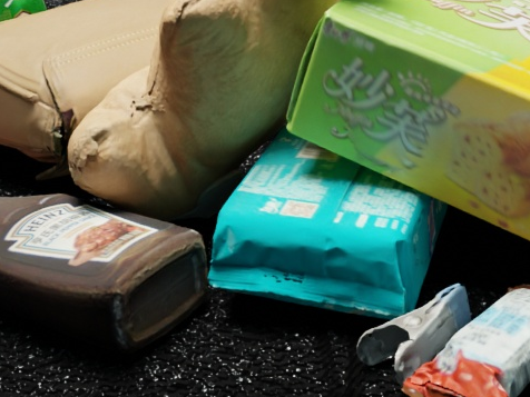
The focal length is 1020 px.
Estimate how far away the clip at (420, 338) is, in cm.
43.3
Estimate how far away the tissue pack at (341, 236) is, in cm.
51.0
